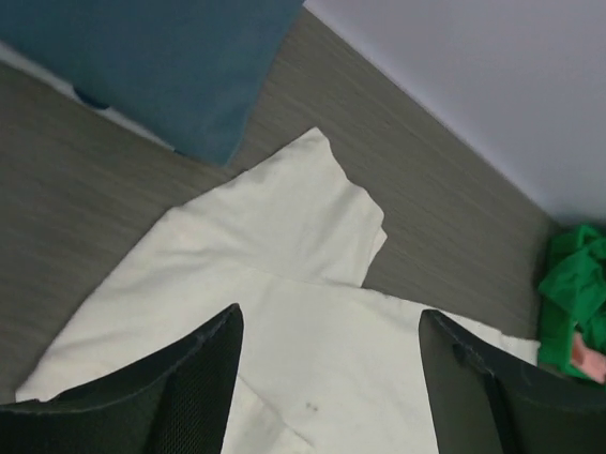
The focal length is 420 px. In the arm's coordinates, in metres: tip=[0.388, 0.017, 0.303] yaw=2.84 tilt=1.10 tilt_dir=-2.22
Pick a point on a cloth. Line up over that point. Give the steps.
Cloth: at (284, 240)
Where the gripper would land: (164, 309)
Offset right in the image ≈ 0.119 m
Offset up in the image ≈ 0.073 m
Image right, in the arm's axes = (cos(yaw), sin(yaw)) = (cos(2.84), sin(2.84)) = (-0.955, 0.297)
Image up, in the arm's axes = (-sin(yaw), cos(yaw)) = (-0.297, -0.955)
Move = offset right · image right + offset up · image up = 0.119 · (-0.955, 0.297) + 0.073 · (-0.297, -0.955) = (-0.135, -0.034) m
Target = tip + move = (0.388, 0.017) + (-0.135, -0.034) = (0.253, -0.017) m
Length of the move = √((-0.135)² + (-0.034)²) = 0.139 m
Lined up already (within 0.02 m)? 0.139 ≥ 0.02, so no
